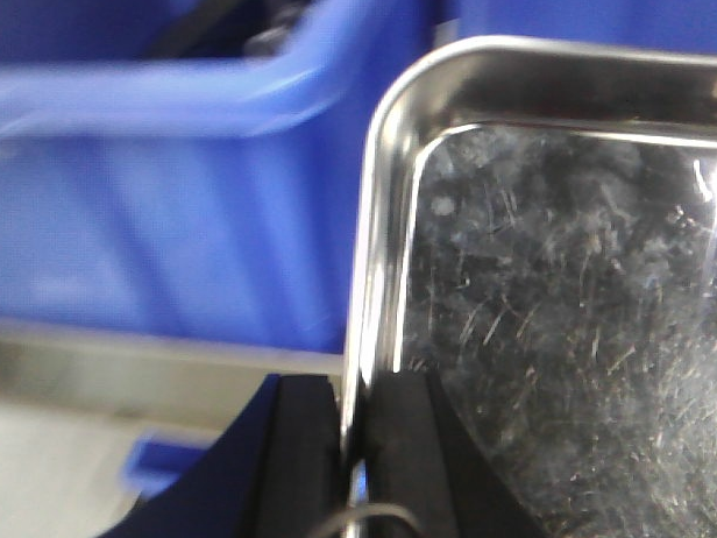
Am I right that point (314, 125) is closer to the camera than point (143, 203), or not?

Yes.

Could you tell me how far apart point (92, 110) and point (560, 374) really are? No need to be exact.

Approximately 17 centimetres.

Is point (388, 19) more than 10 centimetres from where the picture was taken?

Yes.

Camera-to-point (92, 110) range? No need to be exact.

It's roughly 19 centimetres from the lens.

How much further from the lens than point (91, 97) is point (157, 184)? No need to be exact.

Depth difference is 4 centimetres.

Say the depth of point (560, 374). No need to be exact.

Somewhere near 15 centimetres.

